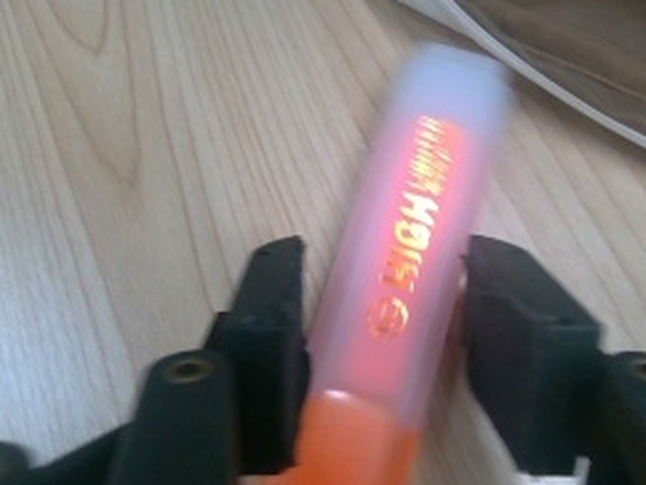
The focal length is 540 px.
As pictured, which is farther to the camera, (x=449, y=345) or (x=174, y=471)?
(x=449, y=345)

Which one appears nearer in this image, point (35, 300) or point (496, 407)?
point (496, 407)

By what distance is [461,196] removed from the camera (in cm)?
9.5

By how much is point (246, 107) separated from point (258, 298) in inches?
2.73

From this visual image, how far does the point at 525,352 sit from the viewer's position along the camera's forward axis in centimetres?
7.0

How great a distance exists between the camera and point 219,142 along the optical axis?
129 mm

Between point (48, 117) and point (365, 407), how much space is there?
10.6 cm

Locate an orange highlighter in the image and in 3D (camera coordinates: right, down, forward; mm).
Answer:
[409, 251], at (15, 1, 90)

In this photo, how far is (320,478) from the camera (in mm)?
78

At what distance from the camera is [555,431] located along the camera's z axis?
7.0 centimetres

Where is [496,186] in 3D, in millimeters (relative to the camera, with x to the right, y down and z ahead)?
(40, -13, 123)

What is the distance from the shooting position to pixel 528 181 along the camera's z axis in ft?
0.403

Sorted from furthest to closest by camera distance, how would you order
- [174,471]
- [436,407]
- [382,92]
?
[382,92]
[436,407]
[174,471]

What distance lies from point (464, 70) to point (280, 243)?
6.2cm

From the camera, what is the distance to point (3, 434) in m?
0.107

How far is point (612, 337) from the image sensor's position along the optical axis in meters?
0.110

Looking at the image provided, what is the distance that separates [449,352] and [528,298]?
2.5 centimetres

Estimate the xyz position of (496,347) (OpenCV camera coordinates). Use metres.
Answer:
(0.025, 0.015, 0.078)
